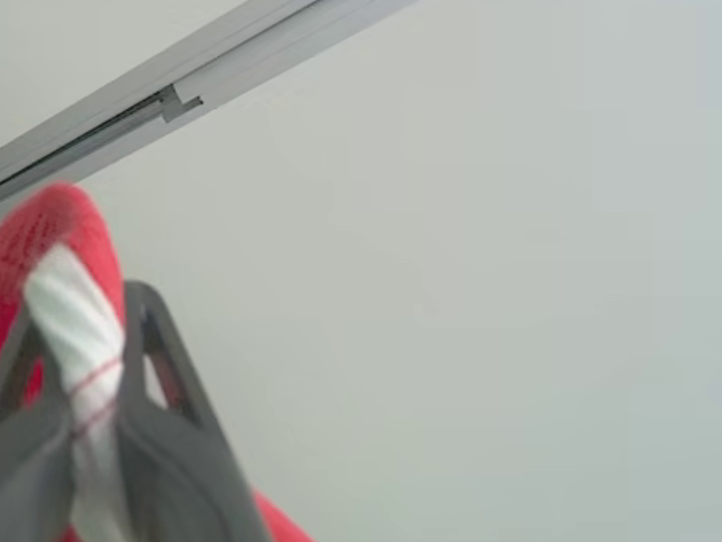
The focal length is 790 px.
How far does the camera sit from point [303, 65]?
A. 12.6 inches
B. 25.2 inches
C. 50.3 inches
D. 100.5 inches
B.
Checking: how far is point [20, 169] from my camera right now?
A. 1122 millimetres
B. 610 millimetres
B.
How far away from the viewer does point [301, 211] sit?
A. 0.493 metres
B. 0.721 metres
B.
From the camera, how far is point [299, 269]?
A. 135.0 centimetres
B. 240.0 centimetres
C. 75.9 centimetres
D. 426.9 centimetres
C.
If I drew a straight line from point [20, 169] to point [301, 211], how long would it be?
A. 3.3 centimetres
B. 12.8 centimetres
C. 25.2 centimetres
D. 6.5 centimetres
C.
